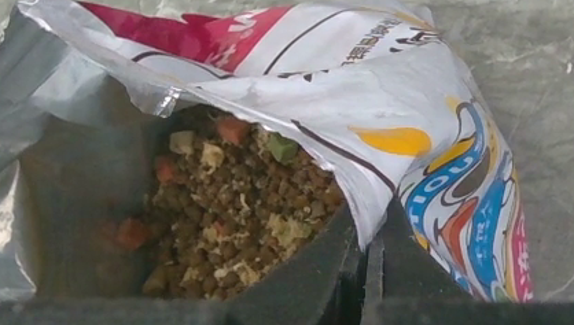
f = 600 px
Q: I wonder if pixel x=562, y=309 is further away from the camera than pixel x=556, y=177. (Y/N)
A: N
Q: please estimate depth for pixel x=442, y=290
A: 83 millimeters
Q: What is the distance between pixel x=565, y=284 and pixel x=556, y=177, measured point to point?
A: 74 millimeters
Q: Please tell me the depth of pixel x=533, y=294 as seen from the camera.
A: 395 millimeters
Q: Need depth of pixel x=560, y=225 from the camera.
A: 393 millimeters
Q: depth of pixel x=268, y=2
A: 468 millimeters
Q: What's the depth of pixel x=565, y=284 in this frame?
A: 390 millimeters
